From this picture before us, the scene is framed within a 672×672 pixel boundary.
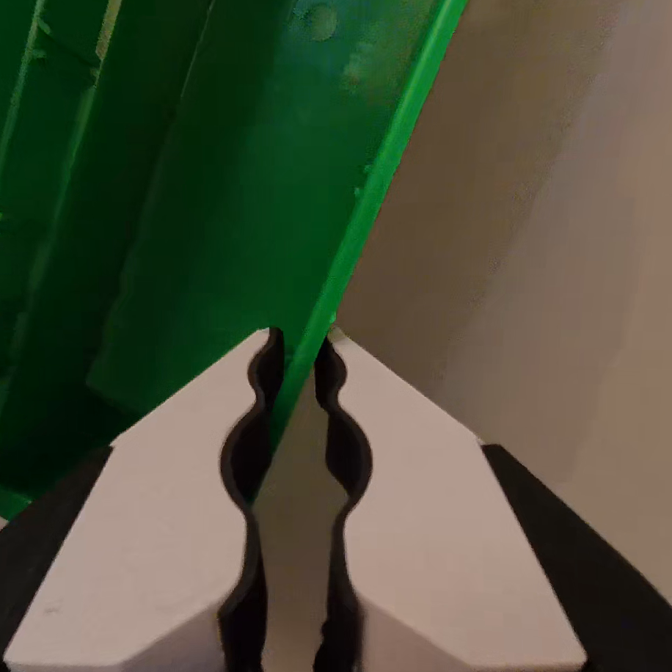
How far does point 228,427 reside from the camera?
9.6 cm

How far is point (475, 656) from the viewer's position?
0.206 feet

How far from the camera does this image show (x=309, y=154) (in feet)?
0.648

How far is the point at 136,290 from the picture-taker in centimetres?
21.2

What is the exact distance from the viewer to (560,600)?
0.070 meters

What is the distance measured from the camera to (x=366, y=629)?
6.7cm

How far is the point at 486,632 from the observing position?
0.065 metres

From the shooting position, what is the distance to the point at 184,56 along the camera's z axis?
19.5 cm

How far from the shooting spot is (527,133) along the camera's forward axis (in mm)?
206
